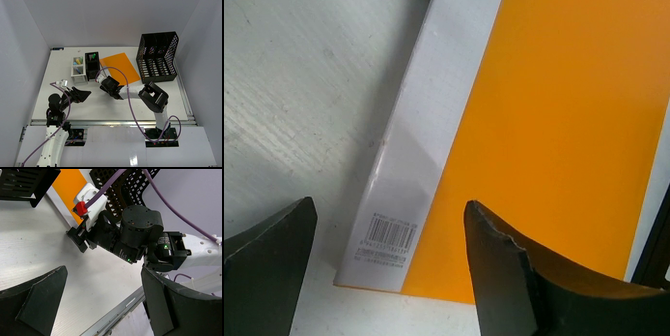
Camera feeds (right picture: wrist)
Would the tool's pointing direction hit within 5 cm of the white strip at pixel [432, 93]?
Answer: Yes
Approach-axis distance from fingertips to the white strip at pixel [432, 93], please. Report lengths in cm. Number only.
Answer: 4.5
Robot, how far are your fingertips from the barcode label at pixel [388, 241]? Report lengths in cm. Number only.
Answer: 1.9
